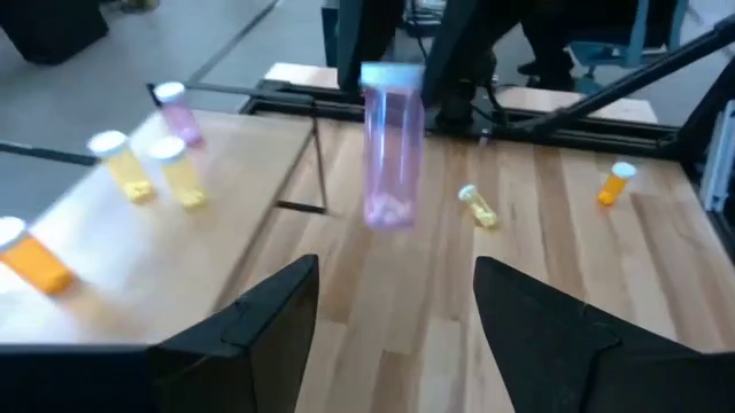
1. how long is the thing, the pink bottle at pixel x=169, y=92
2.6 in
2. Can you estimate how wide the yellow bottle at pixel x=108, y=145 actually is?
1.0 in
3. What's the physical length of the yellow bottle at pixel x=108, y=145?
2.7 in
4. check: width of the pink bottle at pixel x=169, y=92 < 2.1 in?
yes
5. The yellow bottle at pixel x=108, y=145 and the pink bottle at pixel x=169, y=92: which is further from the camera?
the pink bottle
